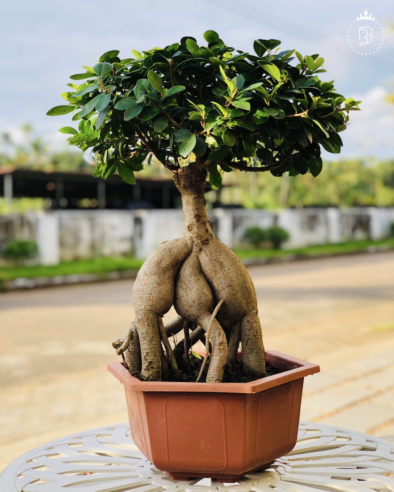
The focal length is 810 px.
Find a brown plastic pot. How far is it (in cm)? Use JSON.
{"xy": [215, 419], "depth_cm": 85.1}
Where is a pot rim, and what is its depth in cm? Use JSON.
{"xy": [250, 387], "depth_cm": 83.6}
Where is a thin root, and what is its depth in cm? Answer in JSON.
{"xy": [207, 339], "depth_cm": 90.8}
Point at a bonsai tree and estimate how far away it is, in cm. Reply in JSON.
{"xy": [200, 146], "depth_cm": 88.0}
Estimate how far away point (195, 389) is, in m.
0.842
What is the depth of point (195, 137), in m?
0.873
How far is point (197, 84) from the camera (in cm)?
92.6
